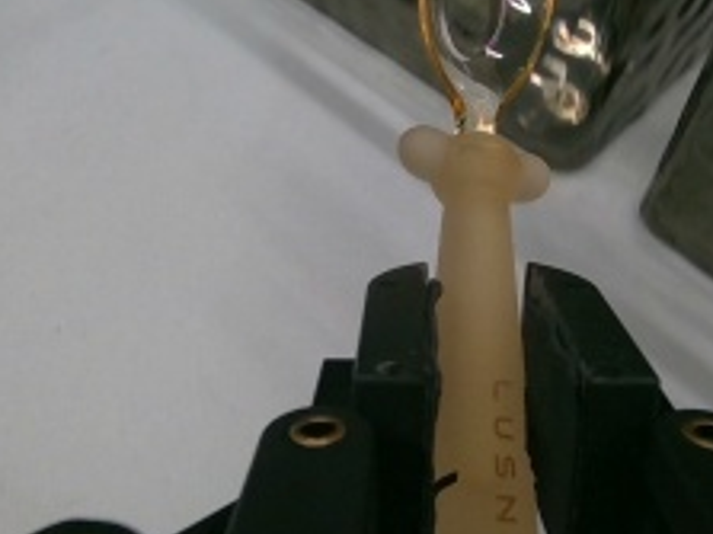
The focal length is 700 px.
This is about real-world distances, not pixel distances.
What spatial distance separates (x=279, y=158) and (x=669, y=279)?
0.394 ft

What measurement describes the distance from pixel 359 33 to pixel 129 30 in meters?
0.085

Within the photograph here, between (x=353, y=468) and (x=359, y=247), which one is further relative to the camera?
(x=359, y=247)

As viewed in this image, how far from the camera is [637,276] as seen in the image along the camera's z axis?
0.609 feet

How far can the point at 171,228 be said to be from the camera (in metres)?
0.209

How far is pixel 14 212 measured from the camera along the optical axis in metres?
0.218

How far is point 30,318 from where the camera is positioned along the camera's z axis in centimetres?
19.9

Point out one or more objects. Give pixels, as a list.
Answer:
- spoon (481,282)

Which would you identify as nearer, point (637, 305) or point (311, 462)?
point (311, 462)

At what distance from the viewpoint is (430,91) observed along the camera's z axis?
225mm

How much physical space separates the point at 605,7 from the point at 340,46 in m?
0.108

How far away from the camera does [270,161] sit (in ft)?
0.714

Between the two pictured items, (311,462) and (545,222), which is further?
(545,222)

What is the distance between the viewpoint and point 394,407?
0.074 metres

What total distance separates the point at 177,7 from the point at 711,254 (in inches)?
7.88

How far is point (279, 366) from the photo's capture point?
18.3cm

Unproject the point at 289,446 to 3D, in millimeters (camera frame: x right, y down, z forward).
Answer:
(-6, 17, 67)

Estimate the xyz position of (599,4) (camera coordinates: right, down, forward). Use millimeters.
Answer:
(55, -59, 154)
